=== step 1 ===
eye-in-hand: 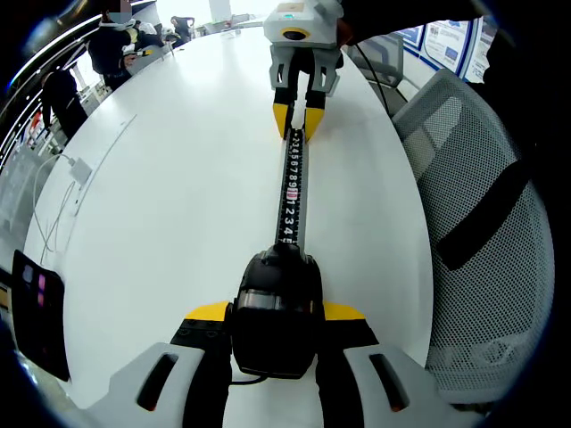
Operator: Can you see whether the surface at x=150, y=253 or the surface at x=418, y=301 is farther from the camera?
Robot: the surface at x=150, y=253
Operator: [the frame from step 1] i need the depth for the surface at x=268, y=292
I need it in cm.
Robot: approximately 7.8 cm
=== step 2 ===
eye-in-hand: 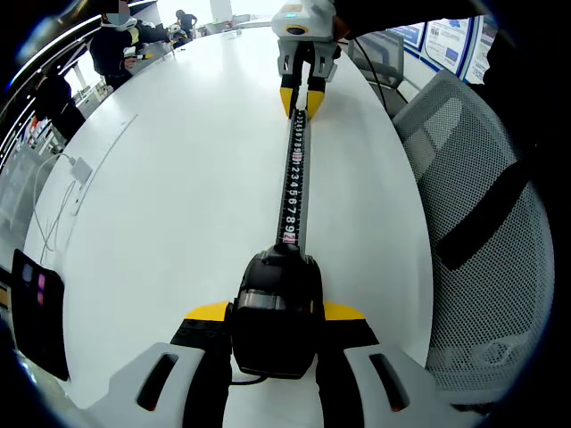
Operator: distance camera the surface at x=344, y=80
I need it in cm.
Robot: approximately 35.4 cm
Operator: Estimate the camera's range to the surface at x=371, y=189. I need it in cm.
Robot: approximately 21.0 cm
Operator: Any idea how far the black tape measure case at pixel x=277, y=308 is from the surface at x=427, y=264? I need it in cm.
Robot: approximately 19.8 cm
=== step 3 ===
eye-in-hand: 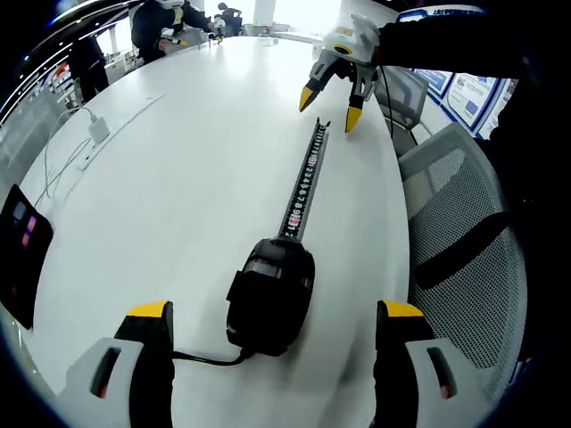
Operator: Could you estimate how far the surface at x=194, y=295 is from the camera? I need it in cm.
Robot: approximately 16.2 cm
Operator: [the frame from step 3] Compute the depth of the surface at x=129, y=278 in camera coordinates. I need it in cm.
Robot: approximately 15.3 cm
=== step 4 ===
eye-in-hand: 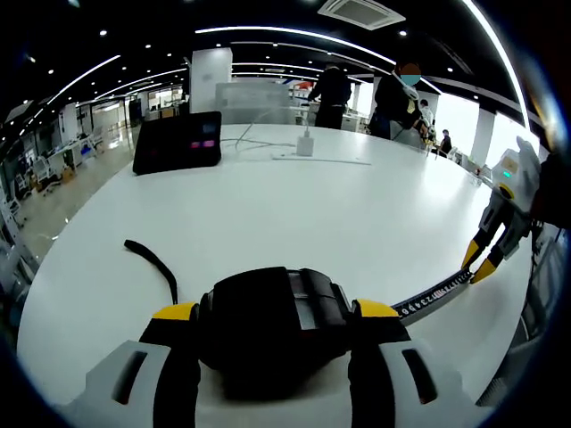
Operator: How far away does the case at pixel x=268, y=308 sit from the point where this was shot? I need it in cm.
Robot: approximately 7.0 cm
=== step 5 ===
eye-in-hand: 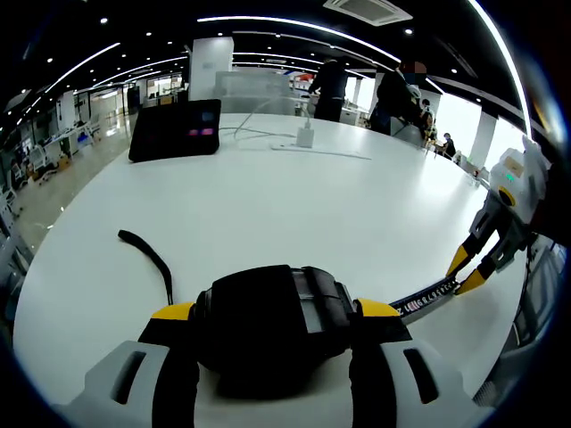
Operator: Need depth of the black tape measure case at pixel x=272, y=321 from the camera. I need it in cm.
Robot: approximately 6.1 cm
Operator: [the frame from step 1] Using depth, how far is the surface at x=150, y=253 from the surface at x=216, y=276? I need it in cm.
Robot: approximately 9.1 cm
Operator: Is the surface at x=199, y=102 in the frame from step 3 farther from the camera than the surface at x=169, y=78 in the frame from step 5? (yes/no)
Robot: no
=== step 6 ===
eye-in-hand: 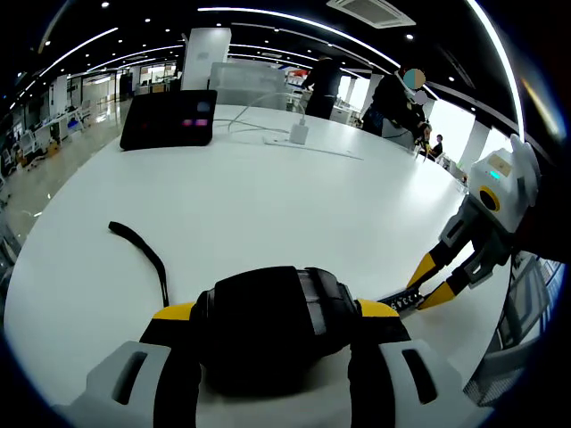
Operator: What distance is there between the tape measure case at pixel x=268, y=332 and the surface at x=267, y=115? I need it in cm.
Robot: approximately 86.1 cm
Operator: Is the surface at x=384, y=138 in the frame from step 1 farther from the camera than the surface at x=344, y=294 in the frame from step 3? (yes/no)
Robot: yes
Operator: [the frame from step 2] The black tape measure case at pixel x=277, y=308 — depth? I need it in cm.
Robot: approximately 7.3 cm
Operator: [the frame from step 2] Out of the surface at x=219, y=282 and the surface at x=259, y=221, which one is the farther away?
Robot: the surface at x=259, y=221
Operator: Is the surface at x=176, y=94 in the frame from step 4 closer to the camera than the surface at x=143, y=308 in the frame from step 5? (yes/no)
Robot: no
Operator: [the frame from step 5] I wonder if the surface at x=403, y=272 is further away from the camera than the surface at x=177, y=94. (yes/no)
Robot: no
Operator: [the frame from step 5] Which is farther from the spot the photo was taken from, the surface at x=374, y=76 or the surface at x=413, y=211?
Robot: the surface at x=374, y=76
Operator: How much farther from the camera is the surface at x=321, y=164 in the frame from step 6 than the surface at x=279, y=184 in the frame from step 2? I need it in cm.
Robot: 20.0 cm
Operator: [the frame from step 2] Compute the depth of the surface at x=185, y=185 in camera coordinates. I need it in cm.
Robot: approximately 21.9 cm
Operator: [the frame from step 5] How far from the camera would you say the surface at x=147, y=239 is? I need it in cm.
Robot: approximately 18.6 cm
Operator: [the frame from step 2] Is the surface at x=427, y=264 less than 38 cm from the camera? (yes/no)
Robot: yes
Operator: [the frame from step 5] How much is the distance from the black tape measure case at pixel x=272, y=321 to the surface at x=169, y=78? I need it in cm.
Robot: approximately 645.0 cm
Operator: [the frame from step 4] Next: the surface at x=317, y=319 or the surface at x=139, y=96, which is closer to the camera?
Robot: the surface at x=317, y=319
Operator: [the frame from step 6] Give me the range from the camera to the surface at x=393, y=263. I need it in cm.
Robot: approximately 21.7 cm
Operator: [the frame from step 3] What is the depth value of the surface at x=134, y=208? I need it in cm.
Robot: approximately 19.5 cm
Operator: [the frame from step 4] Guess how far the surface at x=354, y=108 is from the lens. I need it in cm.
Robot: approximately 526.5 cm
